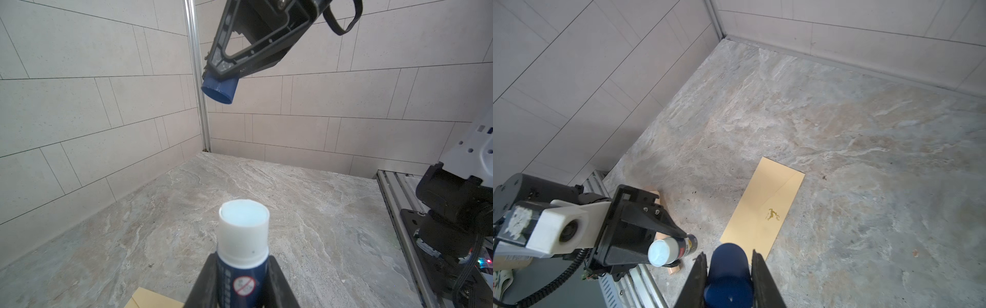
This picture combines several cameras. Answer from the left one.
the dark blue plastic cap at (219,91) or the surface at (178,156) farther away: The surface at (178,156)
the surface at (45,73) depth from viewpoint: 39.1 cm
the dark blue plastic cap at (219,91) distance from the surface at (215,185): 46.5 cm
